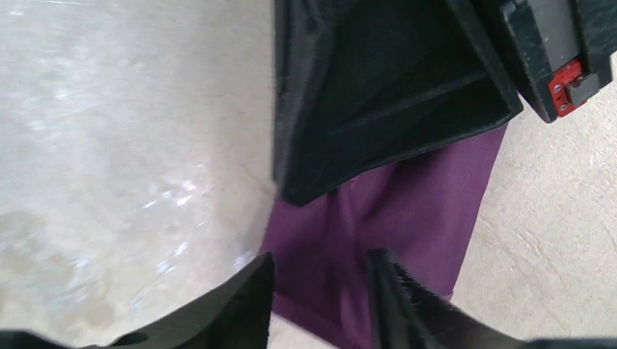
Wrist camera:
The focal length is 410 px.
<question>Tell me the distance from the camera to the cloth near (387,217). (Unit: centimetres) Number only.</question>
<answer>16.4</answer>
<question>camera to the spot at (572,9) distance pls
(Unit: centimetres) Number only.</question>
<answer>7.2</answer>
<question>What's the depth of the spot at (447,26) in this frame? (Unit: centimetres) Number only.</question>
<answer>9.5</answer>
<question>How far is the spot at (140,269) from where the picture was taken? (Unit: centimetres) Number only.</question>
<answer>17.0</answer>
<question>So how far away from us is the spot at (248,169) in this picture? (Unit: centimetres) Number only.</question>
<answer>16.1</answer>
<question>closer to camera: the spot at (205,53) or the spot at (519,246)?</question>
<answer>spot at (205,53)</answer>
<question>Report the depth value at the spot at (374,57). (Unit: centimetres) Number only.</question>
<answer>9.8</answer>
